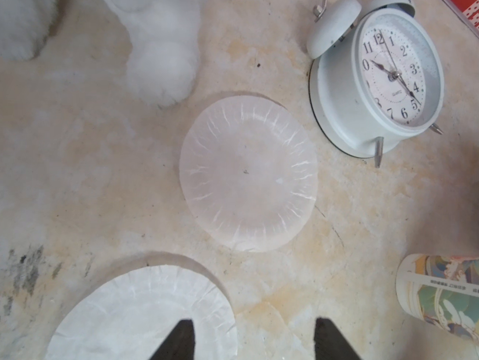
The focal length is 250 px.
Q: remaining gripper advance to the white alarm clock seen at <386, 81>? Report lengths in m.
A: 0.169 meters
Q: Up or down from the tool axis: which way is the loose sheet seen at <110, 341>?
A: Down
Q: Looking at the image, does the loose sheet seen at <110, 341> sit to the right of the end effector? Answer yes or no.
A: No
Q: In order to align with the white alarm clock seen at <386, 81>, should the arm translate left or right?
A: Right
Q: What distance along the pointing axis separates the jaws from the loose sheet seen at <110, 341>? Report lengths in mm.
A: 39 millimeters
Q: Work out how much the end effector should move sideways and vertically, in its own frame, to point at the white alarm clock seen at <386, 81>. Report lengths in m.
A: Right: 0.115 meters / up: 0.071 meters
